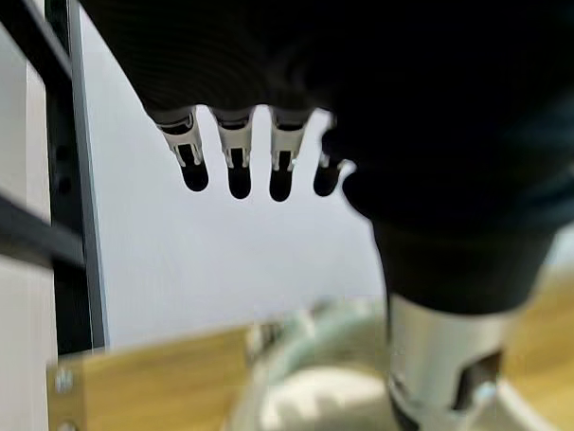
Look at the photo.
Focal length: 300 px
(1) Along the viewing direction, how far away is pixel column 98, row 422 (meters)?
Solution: 0.163
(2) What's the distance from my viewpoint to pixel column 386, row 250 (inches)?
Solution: 2.7
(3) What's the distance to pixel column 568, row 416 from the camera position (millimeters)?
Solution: 167
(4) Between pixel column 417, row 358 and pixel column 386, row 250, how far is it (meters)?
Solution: 0.036
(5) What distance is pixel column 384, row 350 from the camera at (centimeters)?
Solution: 17.1
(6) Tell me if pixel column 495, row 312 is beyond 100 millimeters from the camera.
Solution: nope
